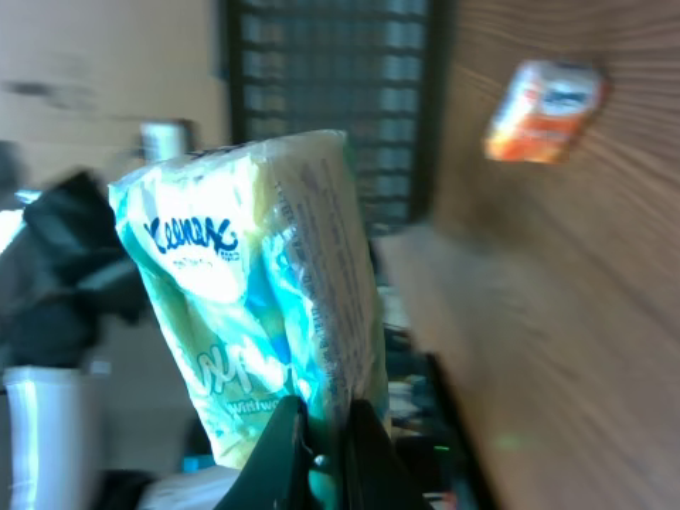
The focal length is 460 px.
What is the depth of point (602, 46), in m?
0.304
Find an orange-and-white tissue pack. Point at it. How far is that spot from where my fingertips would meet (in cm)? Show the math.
Where the fingertips would meet: at (337, 422), depth ≈ 9.5 cm
Orange-and-white tissue pack: at (556, 94), depth ≈ 29.5 cm
Forward = object depth − fingertip depth = 29.5 − 9.5 = 20.0 cm
Right of the fingertips ≈ 14.1 cm
Down from the fingertips ≈ -13.8 cm
Total distance = √(forward² + right² + down²) = √(20.0² + 14.1² + (-13.8)²) = 28.1 cm
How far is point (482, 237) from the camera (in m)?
0.487
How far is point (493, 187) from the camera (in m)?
0.460
